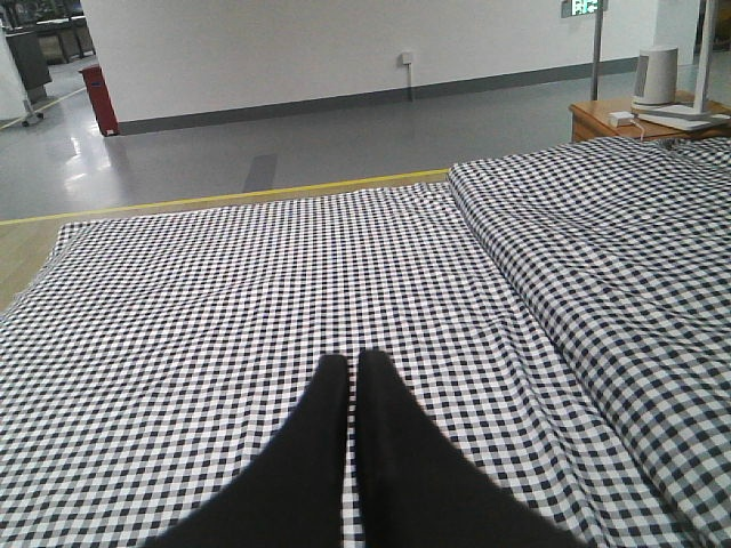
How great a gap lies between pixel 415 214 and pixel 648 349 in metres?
0.716

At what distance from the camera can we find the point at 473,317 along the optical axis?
3.017 ft

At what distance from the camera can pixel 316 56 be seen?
4.617 meters

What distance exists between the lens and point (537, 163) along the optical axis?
1.323m

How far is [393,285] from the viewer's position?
1.046m

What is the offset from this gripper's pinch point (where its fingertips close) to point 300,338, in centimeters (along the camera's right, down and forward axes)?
(-8.3, 11.7, 81.2)

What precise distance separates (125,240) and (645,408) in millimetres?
1214

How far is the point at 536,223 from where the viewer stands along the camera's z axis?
1.066m

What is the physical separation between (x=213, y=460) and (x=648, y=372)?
531mm

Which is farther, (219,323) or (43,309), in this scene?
(43,309)

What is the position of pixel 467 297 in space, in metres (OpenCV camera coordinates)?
(0.202, 0.083, 0.980)

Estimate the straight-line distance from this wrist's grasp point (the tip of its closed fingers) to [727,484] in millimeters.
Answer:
556

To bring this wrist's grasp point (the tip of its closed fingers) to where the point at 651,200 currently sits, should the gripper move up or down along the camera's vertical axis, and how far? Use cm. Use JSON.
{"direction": "up", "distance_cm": 12.1}

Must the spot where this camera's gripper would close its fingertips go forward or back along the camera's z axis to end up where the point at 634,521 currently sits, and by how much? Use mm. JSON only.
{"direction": "forward", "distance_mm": 450}

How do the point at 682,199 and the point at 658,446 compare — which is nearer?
the point at 658,446

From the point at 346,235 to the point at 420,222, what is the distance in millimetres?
173

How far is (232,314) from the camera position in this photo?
1.030 m

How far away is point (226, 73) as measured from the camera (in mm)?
4670

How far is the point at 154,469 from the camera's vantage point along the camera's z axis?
71.6 cm

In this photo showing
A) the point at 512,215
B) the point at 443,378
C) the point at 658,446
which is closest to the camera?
the point at 658,446

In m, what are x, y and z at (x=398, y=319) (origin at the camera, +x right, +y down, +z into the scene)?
(0.078, 0.117, 0.946)

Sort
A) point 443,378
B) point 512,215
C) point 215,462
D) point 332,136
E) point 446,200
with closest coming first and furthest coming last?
point 215,462 → point 443,378 → point 512,215 → point 446,200 → point 332,136

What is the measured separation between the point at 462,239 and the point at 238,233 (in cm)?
53.9

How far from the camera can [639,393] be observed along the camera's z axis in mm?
639

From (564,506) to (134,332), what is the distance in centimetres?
75.6

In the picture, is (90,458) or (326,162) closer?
(90,458)

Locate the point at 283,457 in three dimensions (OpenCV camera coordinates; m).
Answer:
(-0.009, 0.029, 0.078)
